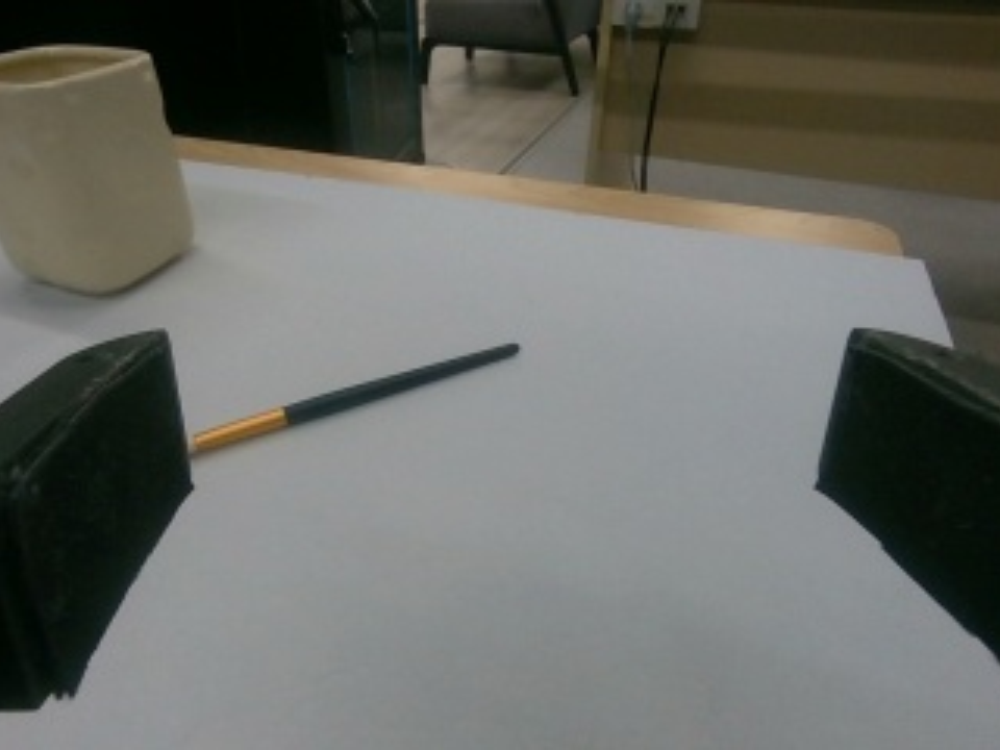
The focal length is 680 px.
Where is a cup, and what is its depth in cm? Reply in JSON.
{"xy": [73, 167], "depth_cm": 31.6}
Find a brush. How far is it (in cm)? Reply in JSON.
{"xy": [357, 395], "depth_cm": 28.2}
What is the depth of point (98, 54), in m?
0.36
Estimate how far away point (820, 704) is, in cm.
17.4
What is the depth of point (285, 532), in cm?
22.8
